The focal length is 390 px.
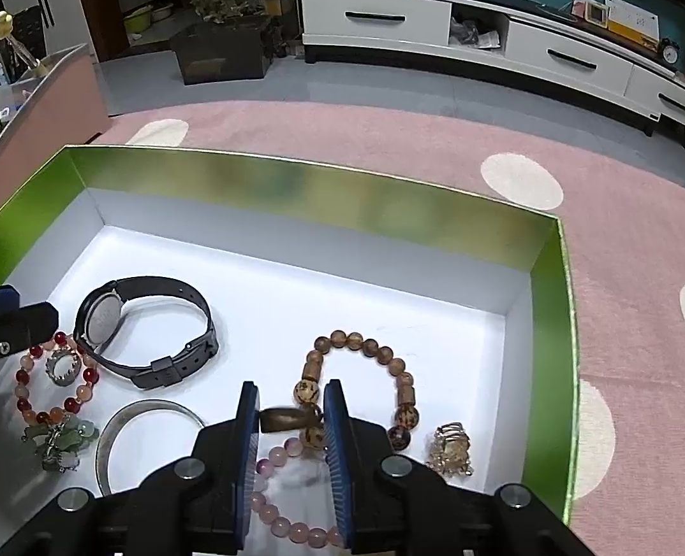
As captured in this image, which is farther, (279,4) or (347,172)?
(279,4)

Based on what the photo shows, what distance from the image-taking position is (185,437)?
6.16 inches

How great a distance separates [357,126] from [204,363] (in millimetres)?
239

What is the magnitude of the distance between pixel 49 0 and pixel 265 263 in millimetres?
2801

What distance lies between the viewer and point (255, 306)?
0.202m

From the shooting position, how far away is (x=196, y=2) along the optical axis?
1.367 meters

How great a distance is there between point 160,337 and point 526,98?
1.716m

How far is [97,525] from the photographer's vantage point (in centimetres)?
5.4

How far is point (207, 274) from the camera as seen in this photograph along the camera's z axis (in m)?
0.216

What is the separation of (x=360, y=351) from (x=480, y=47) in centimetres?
164.2

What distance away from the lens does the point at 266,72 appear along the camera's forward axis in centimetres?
149.2

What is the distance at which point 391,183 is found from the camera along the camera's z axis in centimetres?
16.1

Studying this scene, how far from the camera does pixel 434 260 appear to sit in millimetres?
185

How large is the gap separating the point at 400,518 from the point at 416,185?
126 mm

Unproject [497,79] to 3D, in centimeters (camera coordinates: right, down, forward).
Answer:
(68.9, -84.7, 144.4)

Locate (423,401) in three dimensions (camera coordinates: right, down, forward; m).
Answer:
(0.038, 0.056, 0.172)

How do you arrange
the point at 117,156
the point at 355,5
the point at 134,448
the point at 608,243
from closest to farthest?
the point at 134,448 < the point at 117,156 < the point at 608,243 < the point at 355,5

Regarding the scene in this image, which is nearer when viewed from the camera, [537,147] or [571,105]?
[537,147]

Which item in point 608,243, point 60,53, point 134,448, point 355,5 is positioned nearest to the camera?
point 134,448

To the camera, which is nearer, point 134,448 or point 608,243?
point 134,448

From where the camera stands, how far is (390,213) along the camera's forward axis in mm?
172

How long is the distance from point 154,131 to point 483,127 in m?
0.310

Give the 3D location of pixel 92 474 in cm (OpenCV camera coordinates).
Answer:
(-11.4, 9.2, 13.9)
